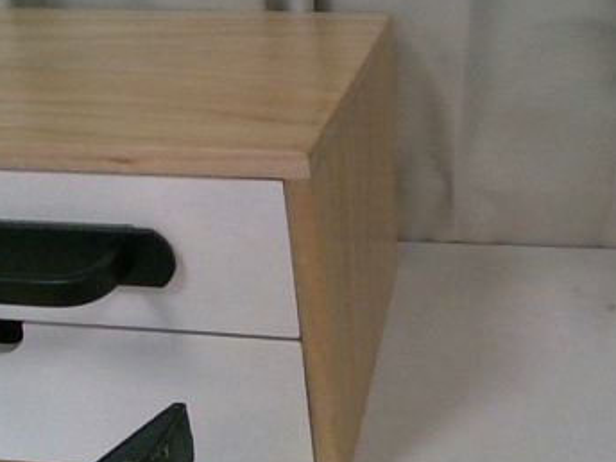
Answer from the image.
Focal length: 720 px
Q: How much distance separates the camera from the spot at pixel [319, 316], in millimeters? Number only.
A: 322
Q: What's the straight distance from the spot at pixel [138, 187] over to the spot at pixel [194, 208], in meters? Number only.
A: 0.024
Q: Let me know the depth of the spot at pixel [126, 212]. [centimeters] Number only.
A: 31.8
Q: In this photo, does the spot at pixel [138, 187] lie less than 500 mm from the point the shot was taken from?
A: yes
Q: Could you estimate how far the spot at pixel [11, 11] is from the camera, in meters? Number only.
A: 0.571
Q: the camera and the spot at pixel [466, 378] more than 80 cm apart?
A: no
